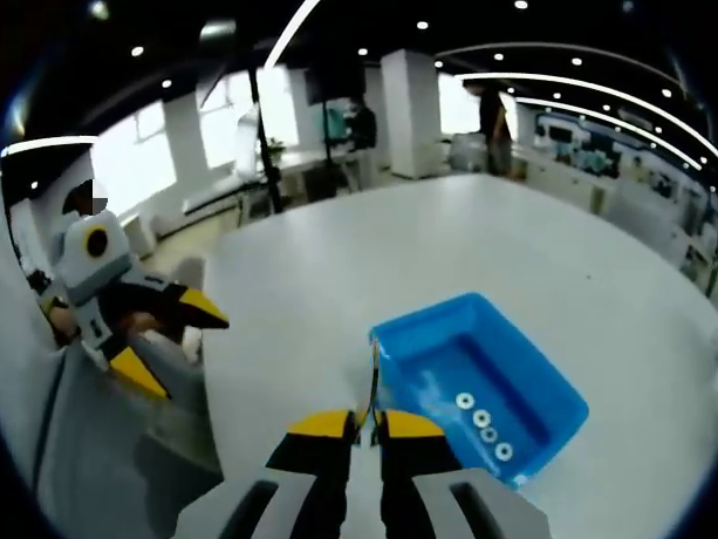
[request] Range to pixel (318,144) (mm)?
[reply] 3898 millimeters
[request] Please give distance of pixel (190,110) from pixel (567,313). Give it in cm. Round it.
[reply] 460 centimeters
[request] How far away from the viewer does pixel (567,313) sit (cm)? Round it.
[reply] 25 centimeters
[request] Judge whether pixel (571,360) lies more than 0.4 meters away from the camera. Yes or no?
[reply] No
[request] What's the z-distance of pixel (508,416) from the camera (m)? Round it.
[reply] 0.16 meters
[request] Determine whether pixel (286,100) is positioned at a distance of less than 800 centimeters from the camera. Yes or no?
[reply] Yes
